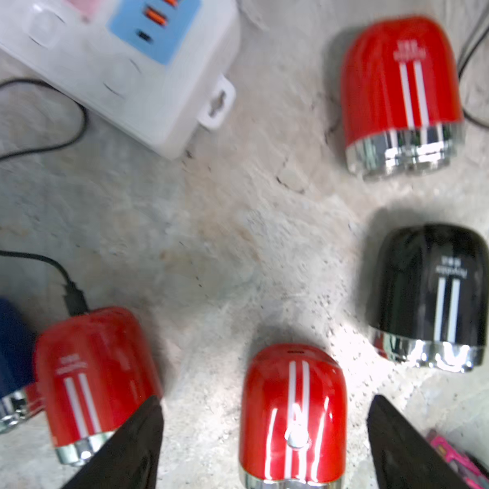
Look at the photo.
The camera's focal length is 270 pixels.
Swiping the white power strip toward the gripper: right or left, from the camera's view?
right
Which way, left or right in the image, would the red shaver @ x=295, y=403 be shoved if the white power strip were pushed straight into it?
right
